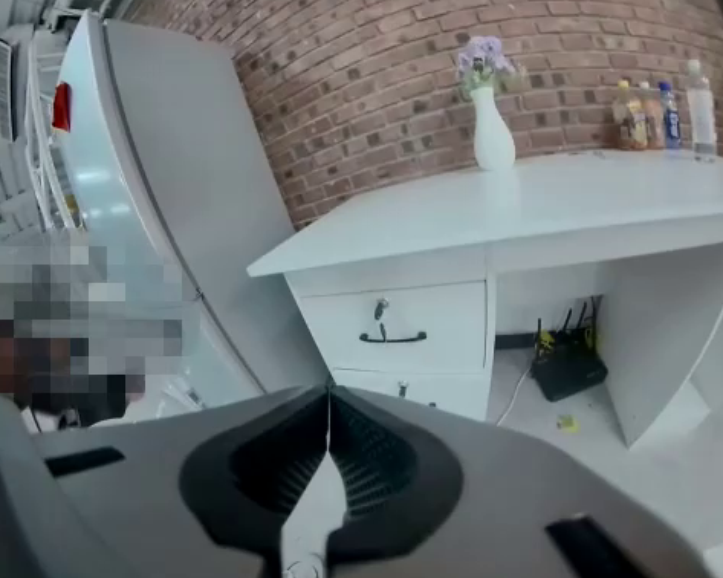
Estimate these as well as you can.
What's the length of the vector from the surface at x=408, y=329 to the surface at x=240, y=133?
81.4 centimeters
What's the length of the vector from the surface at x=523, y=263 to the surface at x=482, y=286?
6.1 centimeters
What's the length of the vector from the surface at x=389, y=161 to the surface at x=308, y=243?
54.0 centimeters
